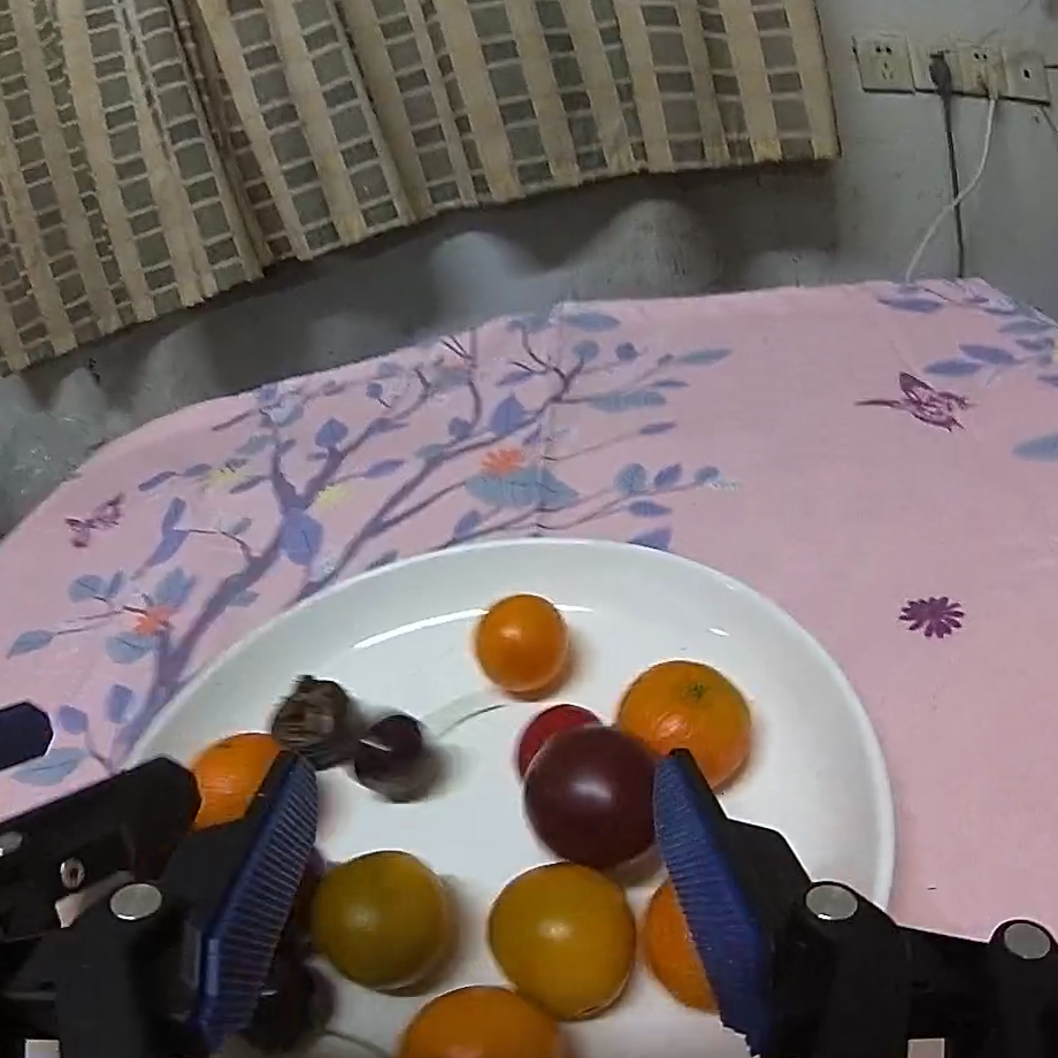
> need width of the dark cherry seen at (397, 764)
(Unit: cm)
Maybe 2.8 centimetres.
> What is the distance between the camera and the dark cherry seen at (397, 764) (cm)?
It's 22.6 centimetres away.
